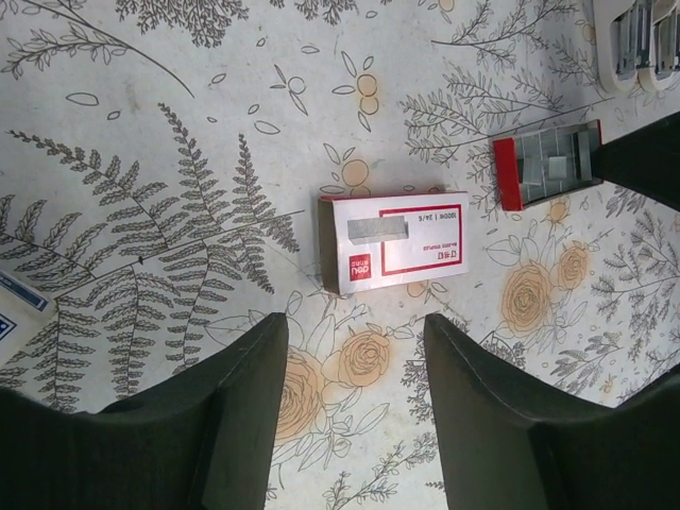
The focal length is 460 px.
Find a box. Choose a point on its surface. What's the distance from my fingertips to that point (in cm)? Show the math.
Where the fingertips would meet: pixel (357, 317), depth: about 14.9 cm
Box: pixel (391, 238), depth: about 18.7 cm
Ahead = object depth - fingertip depth = 18.7 - 14.9 = 3.8 cm
Right of the fingertips: about 1.3 cm
Down from the fingertips: about -2.7 cm
Straight-line distance = sqrt(ahead^2 + right^2 + down^2) = sqrt(3.8^2 + 1.3^2 + (-2.7)^2) = 4.8 cm
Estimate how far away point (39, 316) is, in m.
0.13
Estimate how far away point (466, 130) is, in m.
0.22
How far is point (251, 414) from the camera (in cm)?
9.5
